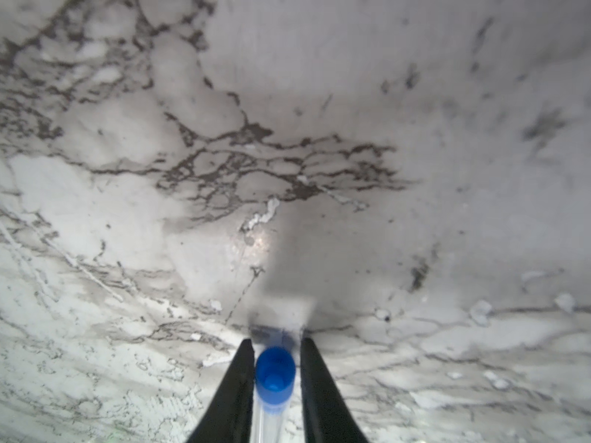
> The blue cap @ (275, 371): less than 5 cm from camera? Return a boolean.
false
> Which one's nearer, pixel (562, 322) or pixel (69, 322)?
Pixel (562, 322) is in front.
> Find which of pixel (203, 411) and pixel (461, 337) lies farther from the camera.
Probably pixel (203, 411).
> Judging from the image, how far is the blue cap @ (275, 371) from pixel (289, 310) (cm)?
Approximately 2.4 cm.
> Checking: how far is pixel (317, 335) from my camera right now (cm)?
9.3 cm from the camera.
